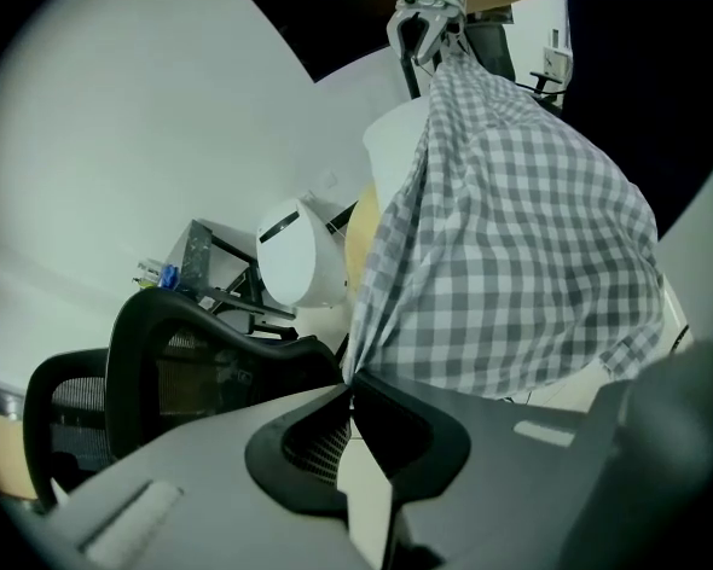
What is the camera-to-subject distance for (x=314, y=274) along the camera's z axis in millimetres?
833

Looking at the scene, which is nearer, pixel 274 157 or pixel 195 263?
pixel 195 263

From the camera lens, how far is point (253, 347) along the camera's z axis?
0.330 metres

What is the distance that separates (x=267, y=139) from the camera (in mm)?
742

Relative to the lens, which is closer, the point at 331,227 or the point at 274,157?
the point at 274,157

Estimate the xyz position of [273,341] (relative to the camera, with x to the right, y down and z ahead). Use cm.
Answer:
(-34.0, 23.3, 69.4)

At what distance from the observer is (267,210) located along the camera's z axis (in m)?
1.063

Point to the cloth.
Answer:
(505, 224)

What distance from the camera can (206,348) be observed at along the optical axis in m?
0.216

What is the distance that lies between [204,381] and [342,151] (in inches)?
49.43

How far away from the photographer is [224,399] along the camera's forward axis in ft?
0.786

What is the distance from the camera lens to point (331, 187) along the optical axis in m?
1.152

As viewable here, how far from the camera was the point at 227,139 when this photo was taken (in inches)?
25.16

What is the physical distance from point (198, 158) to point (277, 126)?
43.7 cm

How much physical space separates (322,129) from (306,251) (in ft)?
2.323

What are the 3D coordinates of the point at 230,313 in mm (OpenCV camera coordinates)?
(-473, 107, 596)

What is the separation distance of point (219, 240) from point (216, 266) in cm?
23.9
